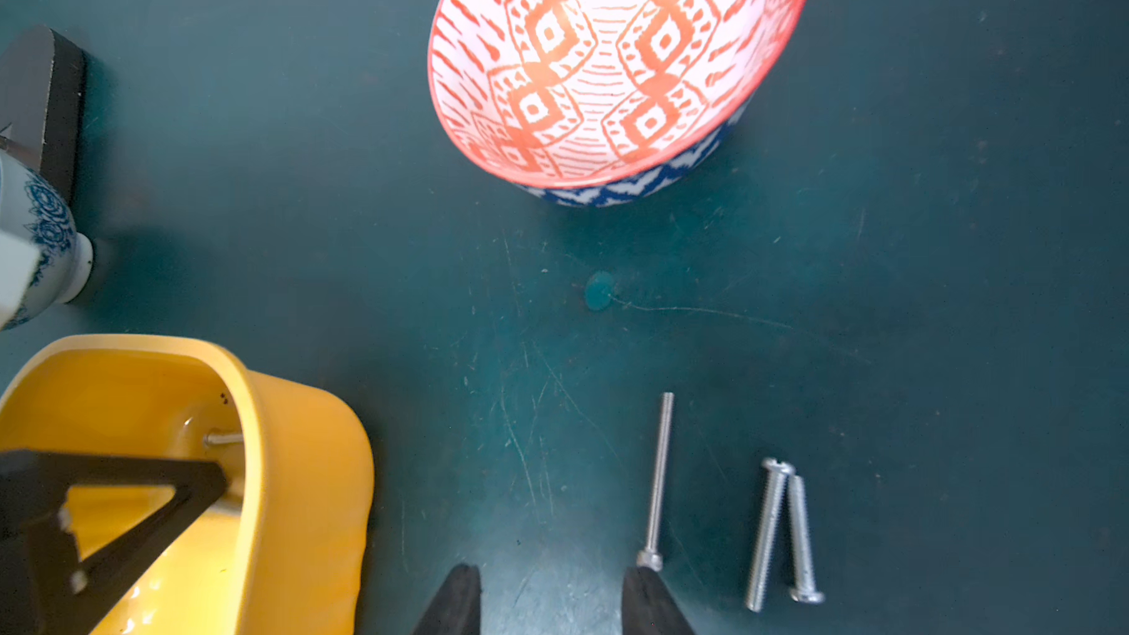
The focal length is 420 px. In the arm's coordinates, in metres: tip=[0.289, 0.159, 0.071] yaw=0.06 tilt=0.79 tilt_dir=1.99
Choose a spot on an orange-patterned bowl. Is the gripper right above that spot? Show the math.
Orange-patterned bowl: at (593, 86)
Spot straight below the gripper: (595, 551)
Gap right in the image ≈ 0.006 m
Gap up in the image ≈ 0.174 m
Image right, in the arm's axes = (cos(yaw), sin(yaw)) = (cos(0.06), sin(0.06)) = (0.998, 0.060)
Image up, in the arm's axes = (-sin(yaw), cos(yaw)) = (-0.060, 0.998)
Move = gap right · image right + gap up · image up = 0.006 · (0.998, 0.060) + 0.174 · (-0.060, 0.998) = (-0.004, 0.174) m
Target = tip + move = (0.289, 0.159) + (-0.004, 0.174) = (0.285, 0.333) m
Length of the move = √((-0.004)² + 0.174²) = 0.174 m
Lined up (within 0.02 m)? 0.174 ≥ 0.02, so no
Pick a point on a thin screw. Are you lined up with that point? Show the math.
Thin screw: at (780, 469)
Spot straight below the gripper: (595, 551)
Gap right in the image ≈ 0.062 m
Gap up in the image ≈ 0.027 m
Image right, in the arm's axes = (cos(yaw), sin(yaw)) = (cos(0.06), sin(0.06)) = (0.998, 0.060)
Image up, in the arm's axes = (-sin(yaw), cos(yaw)) = (-0.060, 0.998)
Move = gap right · image right + gap up · image up = 0.062 · (0.998, 0.060) + 0.027 · (-0.060, 0.998) = (0.060, 0.031) m
Target = tip + move = (0.289, 0.159) + (0.060, 0.031) = (0.349, 0.190) m
Length of the move = √(0.060² + 0.031²) = 0.068 m
Lined up (within 0.02 m)? 0.068 ≥ 0.02, so no
